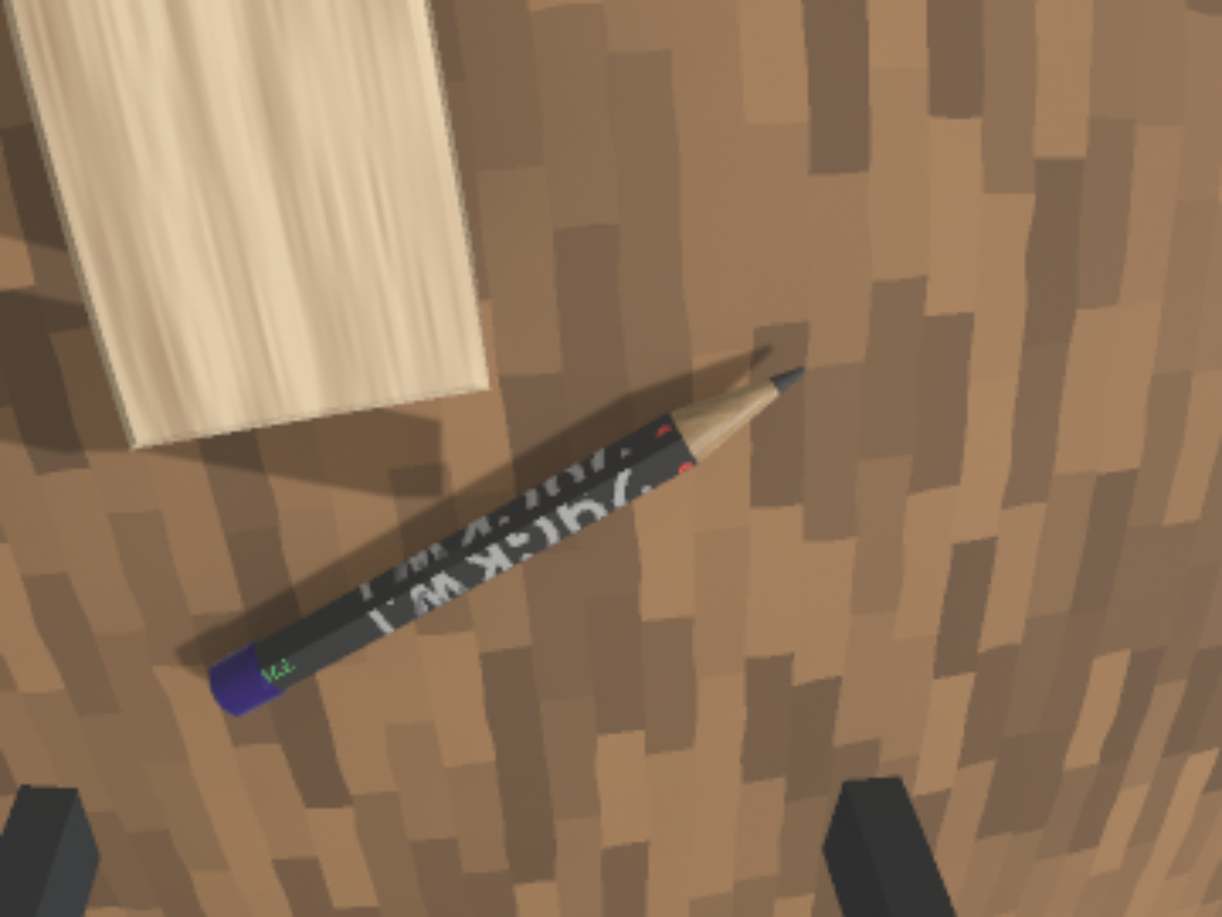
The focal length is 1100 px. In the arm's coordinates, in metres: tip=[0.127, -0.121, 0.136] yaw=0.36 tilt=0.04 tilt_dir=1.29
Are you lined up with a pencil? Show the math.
Pencil: pixel (490, 545)
Spot straight below the gripper: (451, 575)
Error right in the image ≈ 0.005 m
Error up in the image ≈ 0.005 m
Image right, in the arm's axes = (cos(yaw), sin(yaw)) = (cos(0.36), sin(0.36)) = (0.936, 0.352)
Image up, in the arm's axes = (-sin(yaw), cos(yaw)) = (-0.352, 0.936)
Move = error right · image right + error up · image up = 0.005 · (0.936, 0.352) + 0.005 · (-0.352, 0.936) = (0.003, 0.006) m
New position = tip + move = (0.127, -0.121) + (0.003, 0.006) = (0.130, -0.115) m
Distance to move = √(0.003² + 0.006²) = 0.007 m
Lined up (within 0.02 m)? 0.007 < 0.02, so yes
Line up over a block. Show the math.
Block: pixel (256, 171)
Spot straight below the gripper: (451, 575)
Error right in the image ≈ -0.017 m
Error up in the image ≈ 0.066 m
Image right, in the arm's axes = (cos(yaw), sin(yaw)) = (cos(0.36), sin(0.36)) = (0.936, 0.352)
Image up, in the arm's axes = (-sin(yaw), cos(yaw)) = (-0.352, 0.936)
Move = error right · image right + error up · image up = -0.017 · (0.936, 0.352) + 0.066 · (-0.352, 0.936) = (-0.039, 0.056) m
New position = tip + move = (0.127, -0.121) + (-0.039, 0.056) = (0.088, -0.065) m
Distance to move = √((-0.039)² + 0.056²) = 0.068 m
Lined up before the move (within 0.02 m)? 0.068 ≥ 0.02, so no
